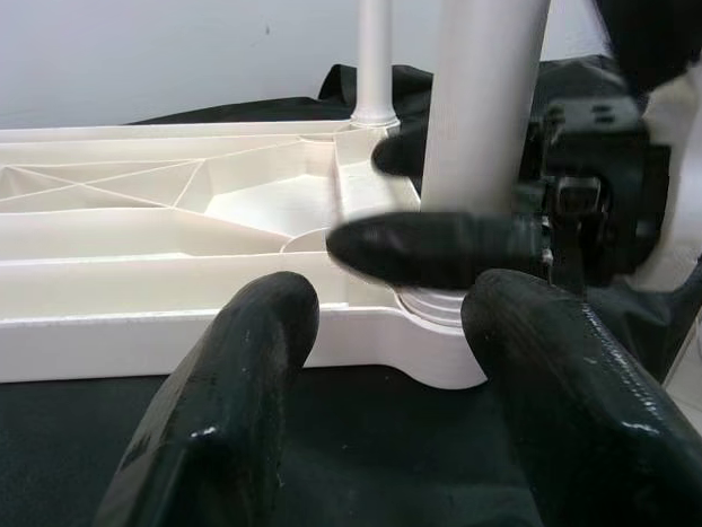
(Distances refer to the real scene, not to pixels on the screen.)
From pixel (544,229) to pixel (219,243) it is 161 mm.
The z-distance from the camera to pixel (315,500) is 160 mm.
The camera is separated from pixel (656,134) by 127 mm.
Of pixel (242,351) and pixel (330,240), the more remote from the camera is pixel (330,240).
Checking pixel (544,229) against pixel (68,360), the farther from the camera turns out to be pixel (68,360).
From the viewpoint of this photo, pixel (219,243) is 238 mm away.
